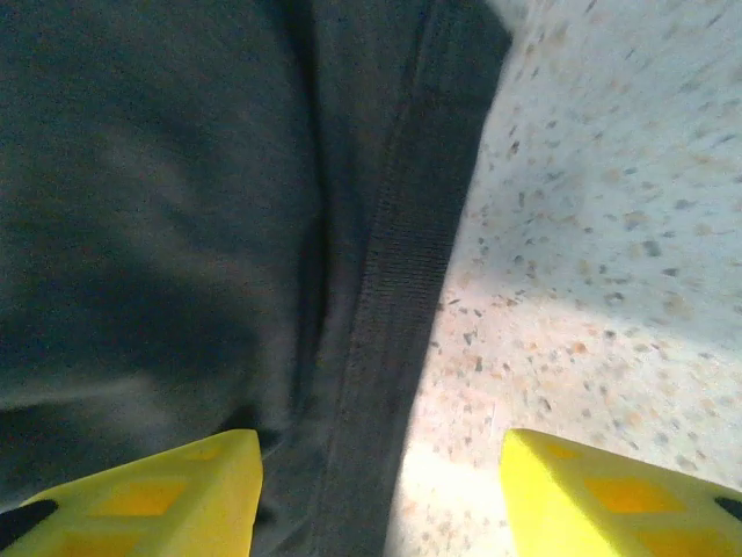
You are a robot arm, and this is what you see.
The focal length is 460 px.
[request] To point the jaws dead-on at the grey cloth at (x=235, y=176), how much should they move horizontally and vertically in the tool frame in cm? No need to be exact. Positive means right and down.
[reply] [-4, -5]
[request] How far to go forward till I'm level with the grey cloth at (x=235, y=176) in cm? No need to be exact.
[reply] 5
